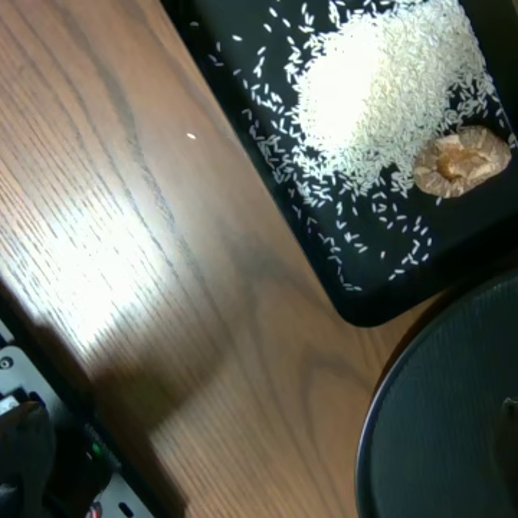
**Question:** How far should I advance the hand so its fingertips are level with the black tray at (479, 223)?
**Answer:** Around 25.5 cm.

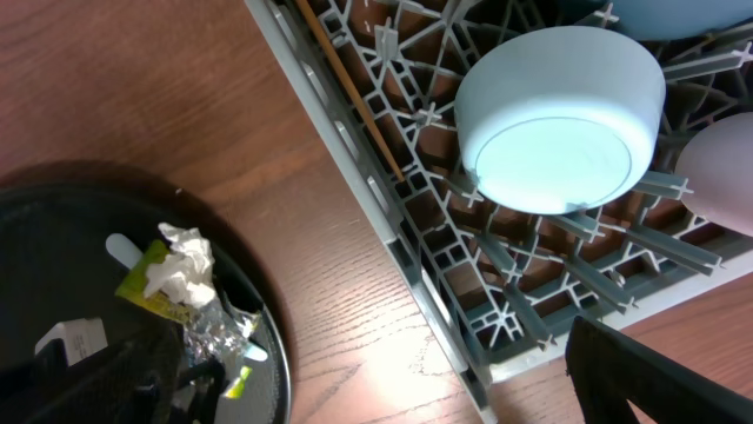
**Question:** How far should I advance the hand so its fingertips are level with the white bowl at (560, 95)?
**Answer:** Around 11.9 cm.

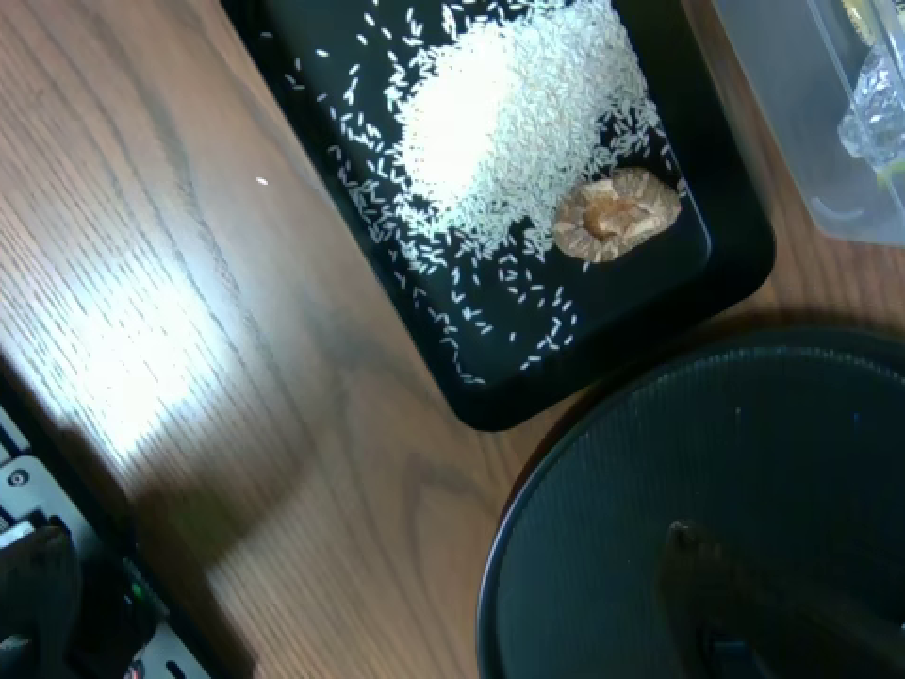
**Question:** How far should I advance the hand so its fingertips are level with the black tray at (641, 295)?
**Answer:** Around 25.5 cm.

